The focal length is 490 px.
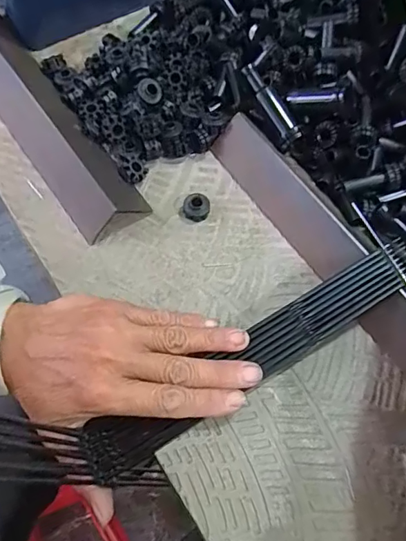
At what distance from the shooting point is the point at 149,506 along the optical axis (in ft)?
3.256

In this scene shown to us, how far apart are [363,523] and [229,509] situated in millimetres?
77

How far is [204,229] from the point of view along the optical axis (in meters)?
0.348

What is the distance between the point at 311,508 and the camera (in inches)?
10.69

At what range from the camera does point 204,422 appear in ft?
0.956

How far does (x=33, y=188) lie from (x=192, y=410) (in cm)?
20.4

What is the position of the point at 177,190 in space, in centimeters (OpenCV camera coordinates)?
(-1.8, -5.7, 36.3)

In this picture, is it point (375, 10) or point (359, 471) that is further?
point (375, 10)

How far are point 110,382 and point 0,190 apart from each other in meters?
0.181

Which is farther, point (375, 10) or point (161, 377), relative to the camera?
point (375, 10)

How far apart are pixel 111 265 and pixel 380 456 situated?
210 millimetres

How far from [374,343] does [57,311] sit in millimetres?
203

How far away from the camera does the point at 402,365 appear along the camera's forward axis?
305mm

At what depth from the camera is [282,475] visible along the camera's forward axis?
27.9cm

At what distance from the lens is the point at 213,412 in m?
0.276

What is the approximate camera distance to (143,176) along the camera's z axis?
0.362 metres

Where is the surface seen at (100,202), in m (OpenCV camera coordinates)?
(-0.067, -0.043, 0.326)

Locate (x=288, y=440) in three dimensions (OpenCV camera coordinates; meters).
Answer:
(0.052, 0.104, 0.288)

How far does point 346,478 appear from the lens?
278mm

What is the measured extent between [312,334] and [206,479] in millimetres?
108
